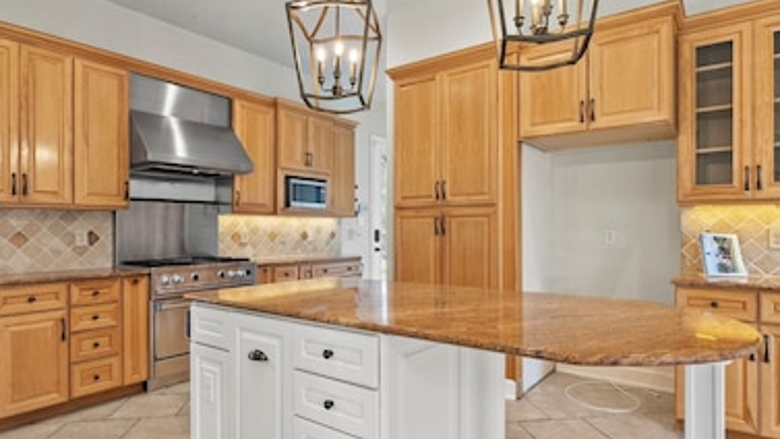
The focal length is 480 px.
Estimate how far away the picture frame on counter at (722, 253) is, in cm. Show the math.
Edge pixels: (700, 256), (743, 256)
Actual size ~ 25.5 cm
Apparent size = 743 - 700 = 43 px
Depth = focal length * actual size / apparent size = 480 * 25.5 / 43 = 284.7 cm
